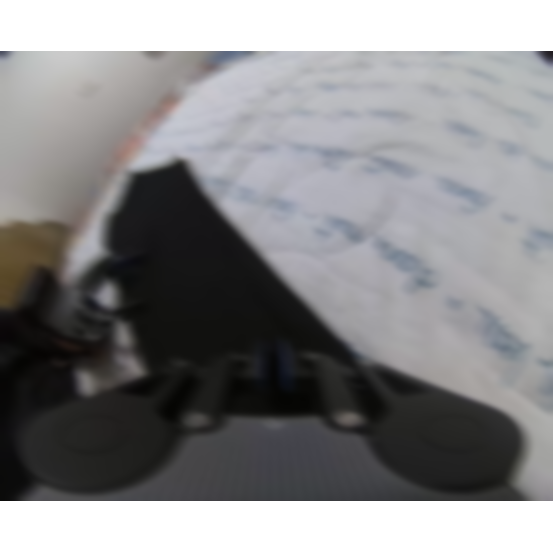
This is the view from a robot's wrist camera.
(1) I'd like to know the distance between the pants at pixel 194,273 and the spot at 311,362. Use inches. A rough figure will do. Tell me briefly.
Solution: Around 7 inches, point to point.
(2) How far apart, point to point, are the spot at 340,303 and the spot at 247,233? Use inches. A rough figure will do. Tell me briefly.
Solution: About 4 inches apart.
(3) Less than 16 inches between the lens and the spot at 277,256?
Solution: Yes
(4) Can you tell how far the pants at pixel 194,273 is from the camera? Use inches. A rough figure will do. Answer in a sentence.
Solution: The pants at pixel 194,273 sit about 10 inches away.
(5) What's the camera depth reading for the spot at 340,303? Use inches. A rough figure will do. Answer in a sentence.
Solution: It's roughly 6 inches from the lens.
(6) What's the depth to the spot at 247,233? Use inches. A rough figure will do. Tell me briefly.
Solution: Around 9 inches.
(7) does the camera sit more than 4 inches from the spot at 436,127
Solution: Yes
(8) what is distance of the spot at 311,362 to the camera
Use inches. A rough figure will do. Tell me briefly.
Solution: About 4 inches.
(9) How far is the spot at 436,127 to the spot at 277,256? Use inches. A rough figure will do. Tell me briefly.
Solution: Approximately 7 inches.
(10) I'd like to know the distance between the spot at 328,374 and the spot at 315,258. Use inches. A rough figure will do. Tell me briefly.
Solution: 4 inches or so.
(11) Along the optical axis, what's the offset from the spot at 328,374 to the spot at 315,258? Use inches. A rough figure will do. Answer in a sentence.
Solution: It's 3 inches farther away.
